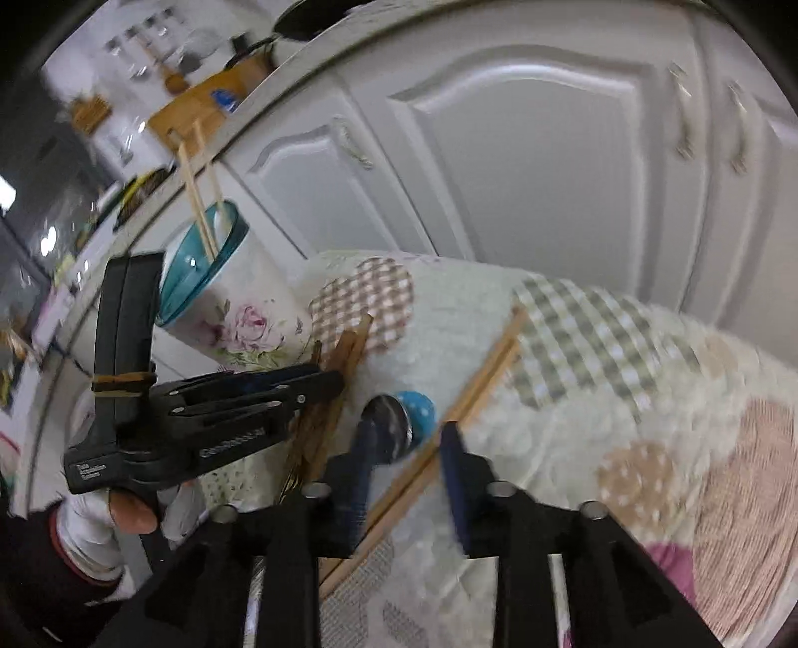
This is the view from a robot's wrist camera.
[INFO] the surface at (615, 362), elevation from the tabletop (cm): 0.0
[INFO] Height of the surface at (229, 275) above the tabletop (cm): 10.1
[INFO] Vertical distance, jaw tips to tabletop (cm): 4.3
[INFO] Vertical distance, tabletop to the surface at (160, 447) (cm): 11.4
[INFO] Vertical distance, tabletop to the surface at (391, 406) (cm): 1.8
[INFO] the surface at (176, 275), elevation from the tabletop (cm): 12.1
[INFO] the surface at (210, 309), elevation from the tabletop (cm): 9.5
